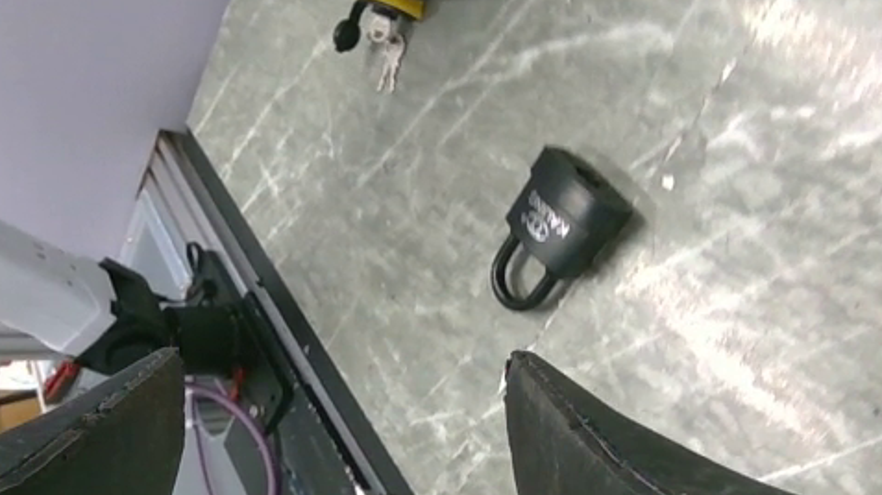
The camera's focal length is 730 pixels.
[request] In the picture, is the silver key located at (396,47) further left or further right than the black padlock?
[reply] Left
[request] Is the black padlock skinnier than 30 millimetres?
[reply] No
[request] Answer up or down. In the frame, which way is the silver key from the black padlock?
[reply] Up
